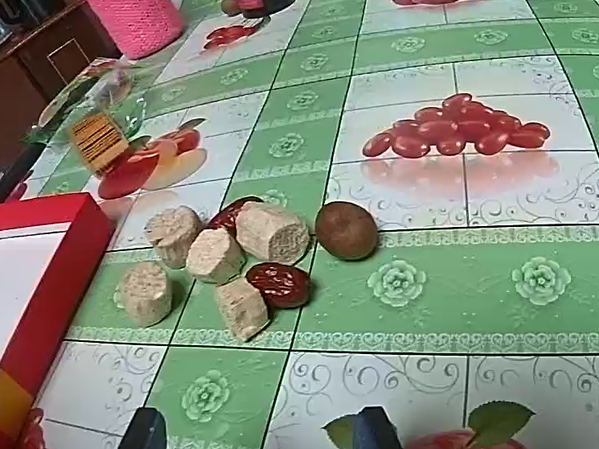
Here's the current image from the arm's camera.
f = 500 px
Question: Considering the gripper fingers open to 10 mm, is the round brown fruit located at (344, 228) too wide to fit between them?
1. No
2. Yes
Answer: 2

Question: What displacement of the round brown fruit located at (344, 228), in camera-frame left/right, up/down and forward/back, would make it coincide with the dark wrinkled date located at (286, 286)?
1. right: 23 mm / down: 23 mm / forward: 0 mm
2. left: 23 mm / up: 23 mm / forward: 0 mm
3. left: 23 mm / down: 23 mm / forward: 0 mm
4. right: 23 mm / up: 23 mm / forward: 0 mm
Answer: 3

